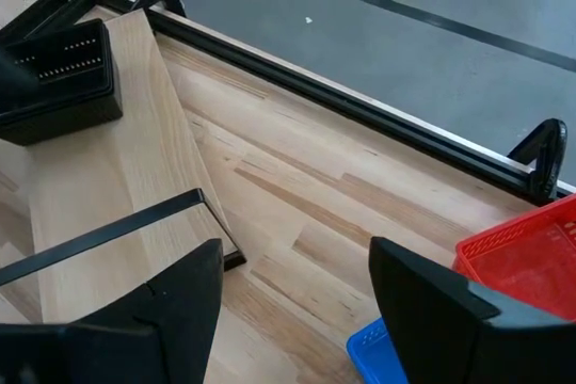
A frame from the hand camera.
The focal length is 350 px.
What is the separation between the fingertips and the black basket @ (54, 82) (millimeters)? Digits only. 401
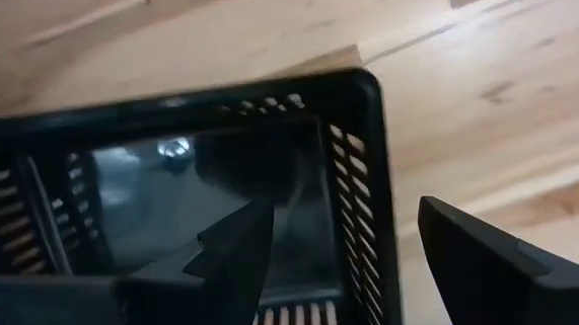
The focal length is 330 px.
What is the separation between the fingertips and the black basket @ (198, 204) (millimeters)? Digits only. 91
